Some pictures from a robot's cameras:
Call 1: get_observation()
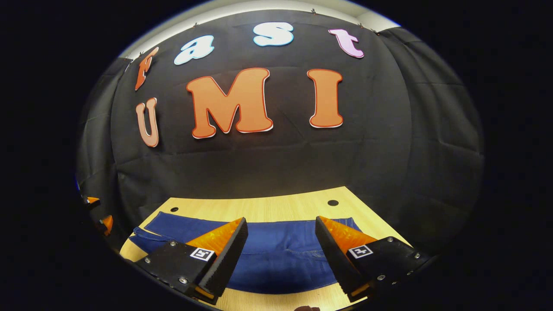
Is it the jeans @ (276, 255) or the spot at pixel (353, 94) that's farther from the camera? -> spot at pixel (353, 94)
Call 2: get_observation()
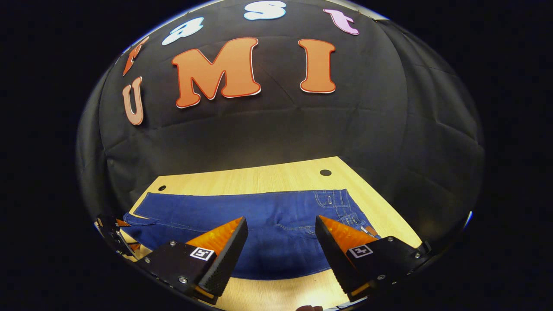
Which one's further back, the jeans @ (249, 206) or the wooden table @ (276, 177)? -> wooden table
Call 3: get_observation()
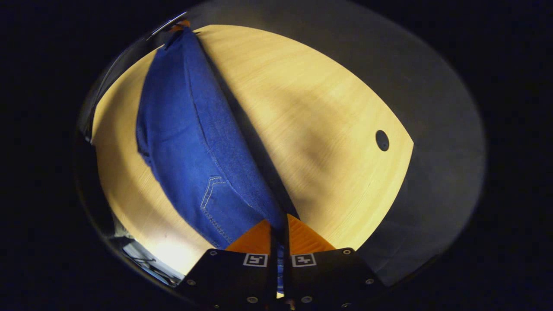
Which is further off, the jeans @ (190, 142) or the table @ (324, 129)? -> table
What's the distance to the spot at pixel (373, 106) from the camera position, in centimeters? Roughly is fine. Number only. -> 24
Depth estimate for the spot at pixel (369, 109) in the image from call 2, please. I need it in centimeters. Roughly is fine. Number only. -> 50
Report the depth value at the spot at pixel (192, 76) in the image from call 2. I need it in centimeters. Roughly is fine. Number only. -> 35
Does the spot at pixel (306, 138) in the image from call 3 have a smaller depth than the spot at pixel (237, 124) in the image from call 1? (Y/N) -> Y.
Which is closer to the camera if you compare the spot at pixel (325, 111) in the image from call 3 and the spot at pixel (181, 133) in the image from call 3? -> spot at pixel (181, 133) in the image from call 3
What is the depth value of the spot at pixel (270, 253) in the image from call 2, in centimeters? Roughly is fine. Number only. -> 25
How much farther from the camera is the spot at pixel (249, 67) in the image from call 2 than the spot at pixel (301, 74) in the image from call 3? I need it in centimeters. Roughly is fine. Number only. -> 15
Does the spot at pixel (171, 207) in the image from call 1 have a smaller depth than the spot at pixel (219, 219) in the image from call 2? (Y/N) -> N.
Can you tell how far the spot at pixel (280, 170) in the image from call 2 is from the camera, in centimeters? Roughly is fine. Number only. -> 59
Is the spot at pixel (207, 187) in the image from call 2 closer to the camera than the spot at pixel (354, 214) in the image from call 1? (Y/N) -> N.
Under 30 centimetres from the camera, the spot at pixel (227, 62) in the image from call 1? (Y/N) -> N.
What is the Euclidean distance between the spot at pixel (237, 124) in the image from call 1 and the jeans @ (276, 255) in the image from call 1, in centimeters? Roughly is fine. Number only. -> 52
